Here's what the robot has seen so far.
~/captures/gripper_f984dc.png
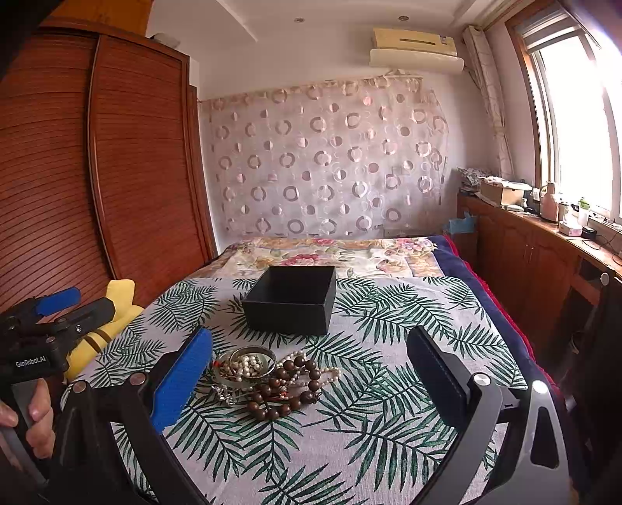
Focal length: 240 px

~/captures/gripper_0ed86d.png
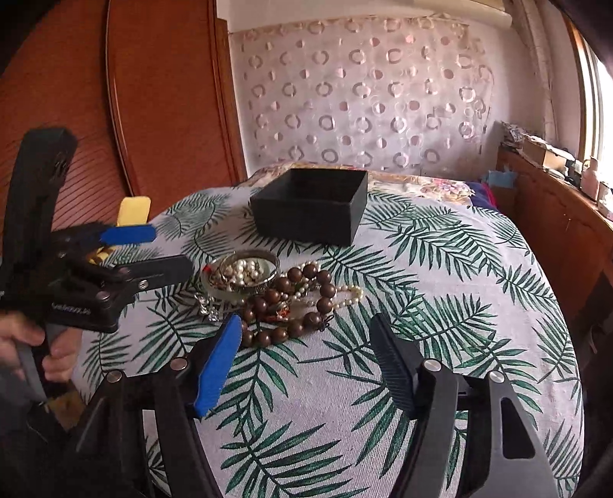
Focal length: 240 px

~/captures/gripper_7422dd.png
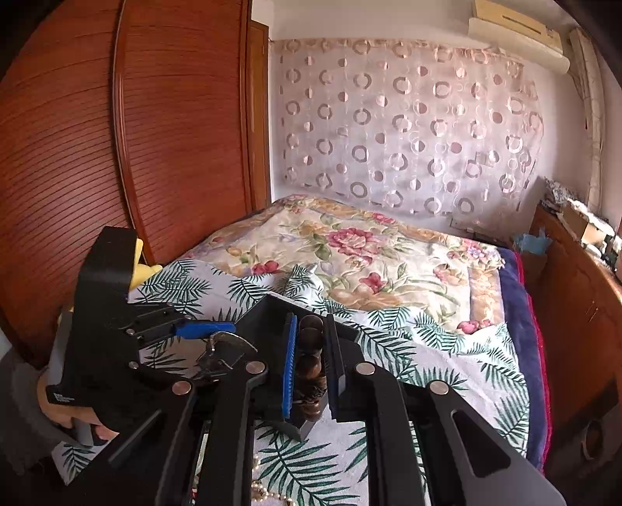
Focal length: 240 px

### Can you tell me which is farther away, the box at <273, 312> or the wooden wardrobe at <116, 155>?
wooden wardrobe

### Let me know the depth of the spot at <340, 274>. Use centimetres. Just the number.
87.8

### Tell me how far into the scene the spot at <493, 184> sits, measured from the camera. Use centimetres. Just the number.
137.9

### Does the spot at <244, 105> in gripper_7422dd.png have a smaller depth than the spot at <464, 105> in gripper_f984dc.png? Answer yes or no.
yes

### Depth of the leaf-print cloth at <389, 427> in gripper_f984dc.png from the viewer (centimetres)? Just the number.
19.3

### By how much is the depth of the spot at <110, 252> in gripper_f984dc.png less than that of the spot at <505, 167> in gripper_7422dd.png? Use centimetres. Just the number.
53.2

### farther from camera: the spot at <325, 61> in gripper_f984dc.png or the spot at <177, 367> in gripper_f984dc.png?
spot at <325, 61> in gripper_f984dc.png

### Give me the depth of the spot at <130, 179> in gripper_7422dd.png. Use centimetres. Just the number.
66.9

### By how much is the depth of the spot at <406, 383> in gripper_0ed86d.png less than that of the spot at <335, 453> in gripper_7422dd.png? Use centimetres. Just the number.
11.7

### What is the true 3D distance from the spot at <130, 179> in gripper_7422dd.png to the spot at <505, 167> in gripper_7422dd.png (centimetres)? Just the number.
228.6

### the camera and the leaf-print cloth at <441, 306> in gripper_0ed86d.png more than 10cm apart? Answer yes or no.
yes

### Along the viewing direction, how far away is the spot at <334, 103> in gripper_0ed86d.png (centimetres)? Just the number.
179.0

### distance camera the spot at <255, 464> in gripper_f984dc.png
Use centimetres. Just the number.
16.5

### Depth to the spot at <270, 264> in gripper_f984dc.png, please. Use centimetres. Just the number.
132.9

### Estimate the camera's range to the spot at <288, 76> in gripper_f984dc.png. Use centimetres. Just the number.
175.1

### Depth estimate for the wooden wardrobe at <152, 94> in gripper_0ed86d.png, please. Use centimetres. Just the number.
71.5

